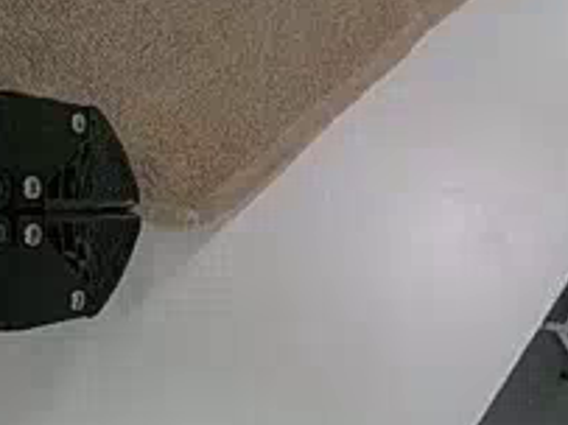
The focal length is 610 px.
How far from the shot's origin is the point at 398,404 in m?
0.300

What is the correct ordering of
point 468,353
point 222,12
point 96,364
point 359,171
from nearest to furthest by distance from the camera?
1. point 96,364
2. point 222,12
3. point 359,171
4. point 468,353

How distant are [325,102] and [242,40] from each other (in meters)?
0.048

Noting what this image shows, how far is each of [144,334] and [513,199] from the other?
0.737 ft

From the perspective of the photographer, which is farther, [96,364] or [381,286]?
[381,286]

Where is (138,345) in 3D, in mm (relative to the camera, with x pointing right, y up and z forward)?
(-54, -50, 233)

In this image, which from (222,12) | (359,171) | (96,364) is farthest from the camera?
(359,171)

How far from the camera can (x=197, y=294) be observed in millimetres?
245

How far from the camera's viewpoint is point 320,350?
27.6 cm

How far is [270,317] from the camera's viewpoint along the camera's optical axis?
10.33 inches

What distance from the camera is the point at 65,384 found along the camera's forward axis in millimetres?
220

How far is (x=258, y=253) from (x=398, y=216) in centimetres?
8.1

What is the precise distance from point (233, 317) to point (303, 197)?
61 mm

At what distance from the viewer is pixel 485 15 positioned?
33.4 cm

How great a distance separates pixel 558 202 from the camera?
370 millimetres

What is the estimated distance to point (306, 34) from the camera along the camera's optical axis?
273 millimetres

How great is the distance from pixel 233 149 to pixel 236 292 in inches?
2.32

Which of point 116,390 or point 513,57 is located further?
point 513,57

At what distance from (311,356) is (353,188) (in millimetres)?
80

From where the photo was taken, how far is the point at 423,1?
0.309 meters

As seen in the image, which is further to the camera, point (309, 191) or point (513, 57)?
point (513, 57)

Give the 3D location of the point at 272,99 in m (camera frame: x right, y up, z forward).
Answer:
(-0.004, 0.049, 0.264)

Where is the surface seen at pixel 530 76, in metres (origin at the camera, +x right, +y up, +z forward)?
(0.150, 0.083, 0.355)
